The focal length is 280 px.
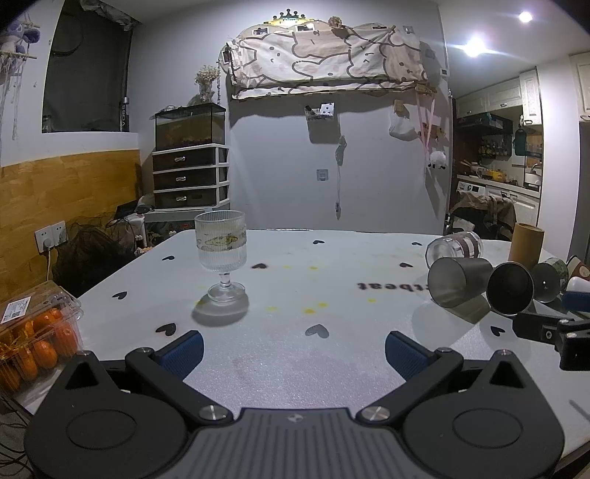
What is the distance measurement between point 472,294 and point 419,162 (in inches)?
41.93

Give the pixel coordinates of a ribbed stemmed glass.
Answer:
[221,258]

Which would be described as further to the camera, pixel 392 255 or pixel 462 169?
pixel 462 169

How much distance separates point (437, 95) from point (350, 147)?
556 mm

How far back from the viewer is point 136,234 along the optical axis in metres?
1.092

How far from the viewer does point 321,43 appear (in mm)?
986

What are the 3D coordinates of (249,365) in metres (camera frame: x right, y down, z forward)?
(-0.046, 0.099, 0.268)

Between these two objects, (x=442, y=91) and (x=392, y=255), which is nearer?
(x=392, y=255)

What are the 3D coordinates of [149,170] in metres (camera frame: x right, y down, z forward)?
(-0.805, -0.550, 1.314)

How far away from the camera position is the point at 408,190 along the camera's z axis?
4.074 feet

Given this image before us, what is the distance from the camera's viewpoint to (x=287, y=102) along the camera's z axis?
1139 mm

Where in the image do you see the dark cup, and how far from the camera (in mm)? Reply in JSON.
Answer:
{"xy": [510, 289], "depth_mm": 334}

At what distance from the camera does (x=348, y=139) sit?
1186 millimetres

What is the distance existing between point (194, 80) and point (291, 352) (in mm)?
1443

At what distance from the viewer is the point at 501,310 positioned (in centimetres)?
33.3

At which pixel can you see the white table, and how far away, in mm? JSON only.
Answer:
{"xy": [295, 279], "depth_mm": 465}

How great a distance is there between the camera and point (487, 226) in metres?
1.191

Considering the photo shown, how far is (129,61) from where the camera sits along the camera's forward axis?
106.3 cm

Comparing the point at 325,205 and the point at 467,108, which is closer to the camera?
the point at 325,205

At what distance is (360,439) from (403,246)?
2.083ft

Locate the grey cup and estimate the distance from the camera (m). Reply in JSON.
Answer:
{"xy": [455, 282], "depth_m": 0.342}
